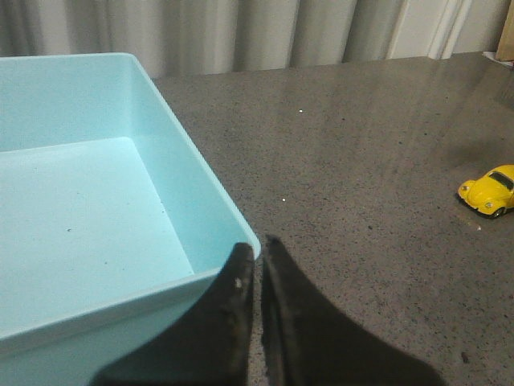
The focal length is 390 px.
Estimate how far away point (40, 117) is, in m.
0.410
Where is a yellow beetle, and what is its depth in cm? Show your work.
Pixel: (487, 195)
Opposite edges: (484, 176), (501, 214)
Size in the image = sqrt((501 - 484)^2 + (214 - 176)^2) = 42 px
Real size: about 4.5 cm
Distance = focal length * real size / size in the image = 390 * 4.5 / 42 = 41.8 cm
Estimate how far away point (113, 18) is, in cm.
57.5
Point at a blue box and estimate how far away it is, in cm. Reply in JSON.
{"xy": [120, 224], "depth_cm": 35.1}
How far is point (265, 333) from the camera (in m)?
0.103
